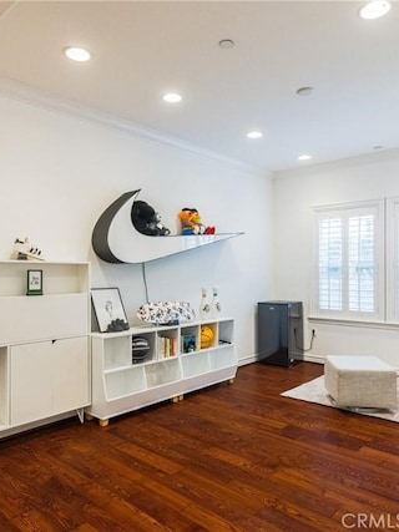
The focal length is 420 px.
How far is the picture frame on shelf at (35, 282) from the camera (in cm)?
335.4
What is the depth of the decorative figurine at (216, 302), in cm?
504.7
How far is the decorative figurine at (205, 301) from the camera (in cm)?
493.0
